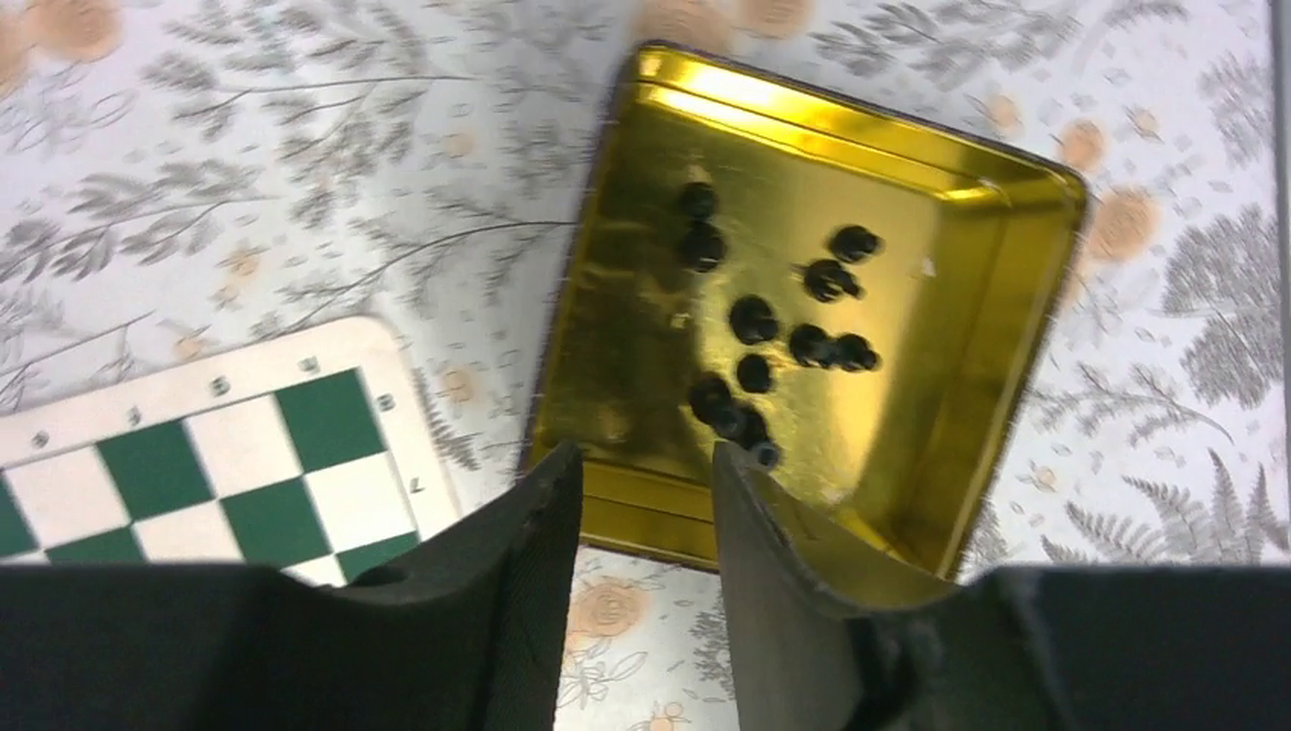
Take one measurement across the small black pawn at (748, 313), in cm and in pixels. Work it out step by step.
Physical size: about 2.0 cm
Endpoints: (742, 297), (761, 342)
Apparent size = sqrt((761 - 742)^2 + (342 - 297)^2) = 49 px
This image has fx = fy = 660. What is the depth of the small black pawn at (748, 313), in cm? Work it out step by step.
Depth = focal length * physical size / apparent size = 660 * 2.0 / 49 = 26.9 cm
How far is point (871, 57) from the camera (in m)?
0.263
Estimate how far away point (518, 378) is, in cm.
27.5
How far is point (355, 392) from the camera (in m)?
0.270
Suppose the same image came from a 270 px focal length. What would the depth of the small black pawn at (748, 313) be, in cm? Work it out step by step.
Depth = focal length * physical size / apparent size = 270 * 2.0 / 49 = 11.0 cm
